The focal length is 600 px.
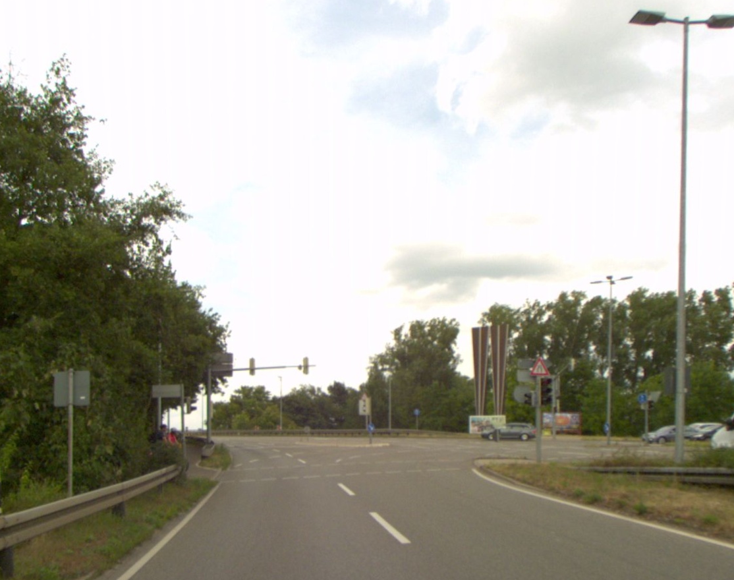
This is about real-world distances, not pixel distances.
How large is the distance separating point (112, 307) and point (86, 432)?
18.0 feet

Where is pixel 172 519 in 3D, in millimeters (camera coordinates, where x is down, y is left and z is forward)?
(4209, 3695, 10382)

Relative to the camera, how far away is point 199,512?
39.4 feet

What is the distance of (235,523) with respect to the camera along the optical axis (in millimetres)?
10311

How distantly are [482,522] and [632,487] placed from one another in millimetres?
5858

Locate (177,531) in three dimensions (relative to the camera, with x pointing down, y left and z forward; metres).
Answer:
(4.09, 3.32, 9.56)

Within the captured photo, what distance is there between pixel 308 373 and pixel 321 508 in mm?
29008

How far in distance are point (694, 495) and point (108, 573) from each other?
434 inches

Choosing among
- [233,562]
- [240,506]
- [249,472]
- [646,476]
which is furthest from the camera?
[249,472]

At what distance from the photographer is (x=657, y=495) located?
12319 millimetres

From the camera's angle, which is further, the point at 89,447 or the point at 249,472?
the point at 249,472

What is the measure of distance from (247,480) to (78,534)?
11942mm

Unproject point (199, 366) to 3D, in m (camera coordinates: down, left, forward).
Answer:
(4.10, 9.35, 32.60)

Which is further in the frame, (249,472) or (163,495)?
(249,472)

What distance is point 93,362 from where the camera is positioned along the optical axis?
13.5 metres

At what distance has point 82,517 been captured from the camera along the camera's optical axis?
7.22m

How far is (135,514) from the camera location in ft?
35.3

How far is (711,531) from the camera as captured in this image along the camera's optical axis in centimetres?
754

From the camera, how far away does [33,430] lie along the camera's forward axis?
1077cm

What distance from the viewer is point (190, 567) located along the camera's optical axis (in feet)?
22.6

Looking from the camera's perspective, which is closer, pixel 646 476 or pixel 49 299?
pixel 49 299

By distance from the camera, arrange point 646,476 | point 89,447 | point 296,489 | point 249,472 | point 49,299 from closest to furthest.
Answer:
1. point 89,447
2. point 49,299
3. point 646,476
4. point 296,489
5. point 249,472

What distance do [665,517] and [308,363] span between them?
30.8 m
